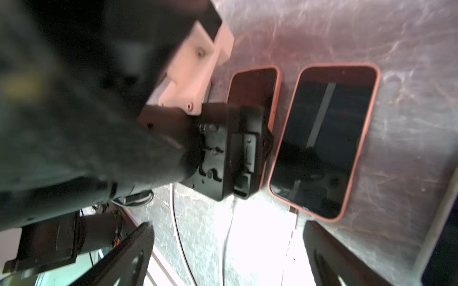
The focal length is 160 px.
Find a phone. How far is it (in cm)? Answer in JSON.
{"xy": [328, 117], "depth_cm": 17.1}
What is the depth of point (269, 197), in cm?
19.3
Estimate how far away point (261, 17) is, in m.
0.258
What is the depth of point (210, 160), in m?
0.122
